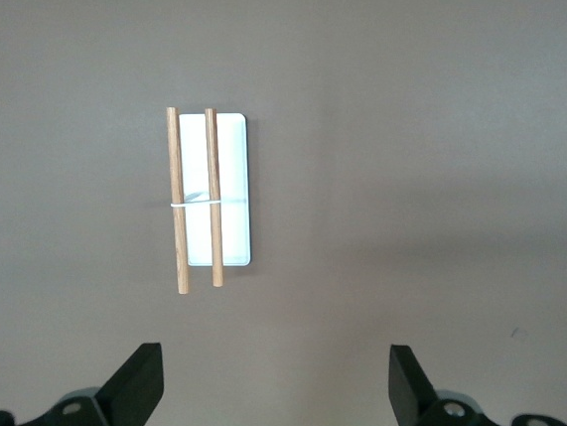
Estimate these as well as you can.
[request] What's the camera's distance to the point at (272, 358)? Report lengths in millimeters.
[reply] Approx. 671 millimetres.
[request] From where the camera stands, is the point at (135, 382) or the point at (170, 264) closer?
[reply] The point at (135, 382).
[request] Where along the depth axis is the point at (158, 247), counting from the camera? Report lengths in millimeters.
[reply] Approx. 651 millimetres.
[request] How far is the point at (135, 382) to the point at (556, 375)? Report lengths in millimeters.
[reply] Approx. 776 millimetres.
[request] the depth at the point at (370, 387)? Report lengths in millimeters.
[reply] Approx. 669 millimetres.
